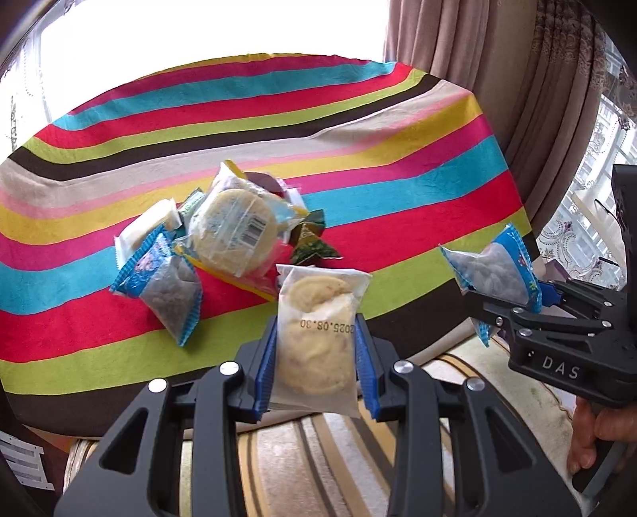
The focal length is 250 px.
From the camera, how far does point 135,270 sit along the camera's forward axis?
6.46 inches

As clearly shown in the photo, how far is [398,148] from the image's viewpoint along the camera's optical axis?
38.0 centimetres

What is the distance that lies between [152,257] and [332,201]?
0.22 metres

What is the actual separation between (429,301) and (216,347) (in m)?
0.20

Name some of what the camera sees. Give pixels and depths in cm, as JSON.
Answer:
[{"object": "pale cookie", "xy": [317, 318], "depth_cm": 11.1}, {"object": "striped tablecloth", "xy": [358, 159], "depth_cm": 38.3}]

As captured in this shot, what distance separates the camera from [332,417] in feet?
0.48

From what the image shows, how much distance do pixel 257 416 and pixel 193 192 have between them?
0.27 meters

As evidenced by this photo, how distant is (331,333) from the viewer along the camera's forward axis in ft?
0.35

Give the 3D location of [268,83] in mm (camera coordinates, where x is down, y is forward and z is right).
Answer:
(-405, 439, -111)

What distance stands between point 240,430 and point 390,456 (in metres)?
0.10

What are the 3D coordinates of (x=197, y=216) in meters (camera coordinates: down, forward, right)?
(-0.033, 0.164, -0.088)

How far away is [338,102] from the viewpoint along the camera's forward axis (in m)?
0.45

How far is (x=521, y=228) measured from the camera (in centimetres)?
30.6

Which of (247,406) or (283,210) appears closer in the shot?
(247,406)

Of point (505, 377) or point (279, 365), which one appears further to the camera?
point (505, 377)

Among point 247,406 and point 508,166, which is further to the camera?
point 508,166

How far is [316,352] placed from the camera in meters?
0.10

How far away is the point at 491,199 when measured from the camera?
329 millimetres
